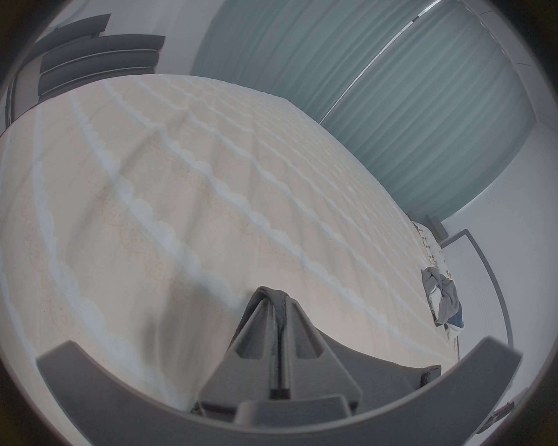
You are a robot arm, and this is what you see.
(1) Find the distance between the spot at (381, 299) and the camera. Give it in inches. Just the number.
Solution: 7.8
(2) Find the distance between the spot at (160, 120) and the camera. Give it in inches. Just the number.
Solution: 5.8
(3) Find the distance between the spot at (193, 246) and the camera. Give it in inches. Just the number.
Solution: 4.1
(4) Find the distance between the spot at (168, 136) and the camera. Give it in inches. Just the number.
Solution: 5.6
